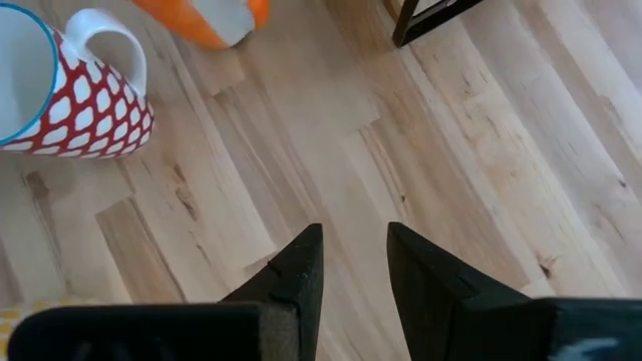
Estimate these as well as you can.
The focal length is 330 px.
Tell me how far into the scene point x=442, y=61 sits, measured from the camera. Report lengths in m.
Roughly 0.267 metres.
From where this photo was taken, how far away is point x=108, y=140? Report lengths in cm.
I'd estimate 23.5 centimetres.
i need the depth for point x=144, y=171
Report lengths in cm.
It's 28.3 centimetres away.
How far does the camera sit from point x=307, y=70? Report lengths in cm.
Close to 27.7 centimetres.
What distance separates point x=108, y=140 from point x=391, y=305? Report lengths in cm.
Close to 24.7 centimetres.
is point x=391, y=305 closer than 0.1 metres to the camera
No.
